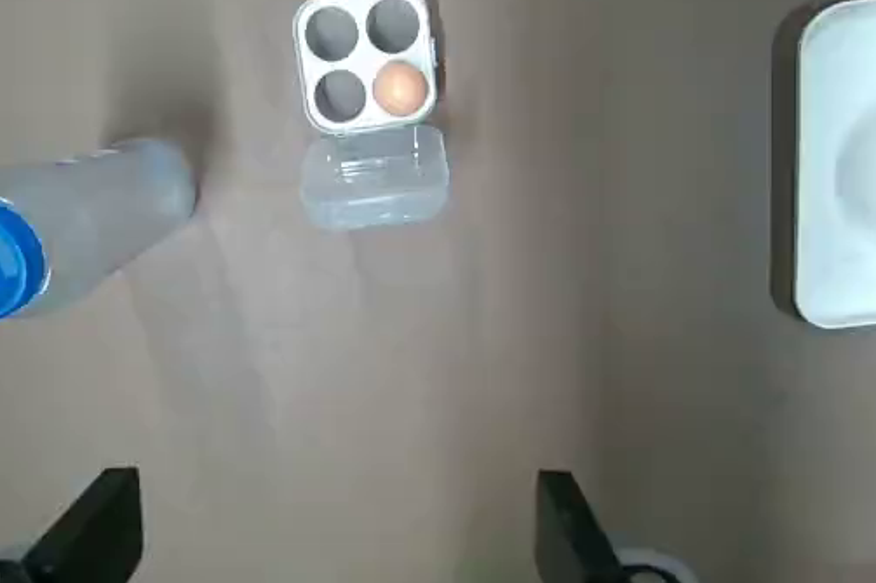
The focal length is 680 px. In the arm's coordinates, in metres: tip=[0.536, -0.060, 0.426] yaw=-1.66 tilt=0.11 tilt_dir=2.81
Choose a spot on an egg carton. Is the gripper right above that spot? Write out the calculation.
Egg carton: pixel (350, 33)
Going straight down, the gripper lands at: (391, 204)
Offset right in the picture ≈ -0.029 m
Offset up in the picture ≈ 0.136 m
Picture right, in the arm's axes = (cos(yaw), sin(yaw)) = (cos(-1.66), sin(-1.66)) = (-0.089, -0.996)
Picture up, in the arm's axes = (-sin(yaw), cos(yaw)) = (0.996, -0.089)
Move = offset right × picture right + offset up × picture up = -0.029 × (-0.089, -0.996) + 0.136 × (0.996, -0.089) = (0.138, 0.017) m
Goal = tip + move = (0.536, -0.060) + (0.138, 0.017) = (0.674, -0.043) m
Length of the move = √(0.138² + 0.017²) = 0.139 m
Lined up (within 0.02 m)? 0.139 ≥ 0.02, so no
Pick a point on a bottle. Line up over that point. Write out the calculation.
Bottle: pixel (30, 235)
Going straight down, the gripper lands at: (391, 204)
Offset right in the picture ≈ -0.179 m
Offset up in the picture ≈ 0.021 m, ignoring height (the point only appears below the landing spot because of the viewpoint)
Picture right, in the arm's axes = (cos(yaw), sin(yaw)) = (cos(-1.66), sin(-1.66)) = (-0.089, -0.996)
Picture up, in the arm's axes = (-sin(yaw), cos(yaw)) = (0.996, -0.089)
Move = offset right × picture right + offset up × picture up = -0.179 × (-0.089, -0.996) + 0.021 × (0.996, -0.089) = (0.037, 0.176) m
Goal = tip + move = (0.536, -0.060) + (0.037, 0.176) = (0.573, 0.116) m
Length of the move = √(0.037² + 0.176²) = 0.180 m
Lined up before the move (within 0.02 m)? 0.180 ≥ 0.02, so no
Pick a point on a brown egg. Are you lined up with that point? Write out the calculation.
Brown egg: pixel (401, 86)
Going straight down, the gripper lands at: (391, 204)
Offset right in the picture ≈ 0.009 m
Offset up in the picture ≈ 0.096 m
Picture right, in the arm's axes = (cos(yaw), sin(yaw)) = (cos(-1.66), sin(-1.66)) = (-0.089, -0.996)
Picture up, in the arm's axes = (-sin(yaw), cos(yaw)) = (0.996, -0.089)
Move = offset right × picture right + offset up × picture up = 0.009 × (-0.089, -0.996) + 0.096 × (0.996, -0.089) = (0.095, -0.018) m
Goal = tip + move = (0.536, -0.060) + (0.095, -0.018) = (0.631, -0.078) m
Length of the move = √(0.095² + (-0.018)²) = 0.097 m
Lined up (within 0.02 m)? 0.097 ≥ 0.02, so no
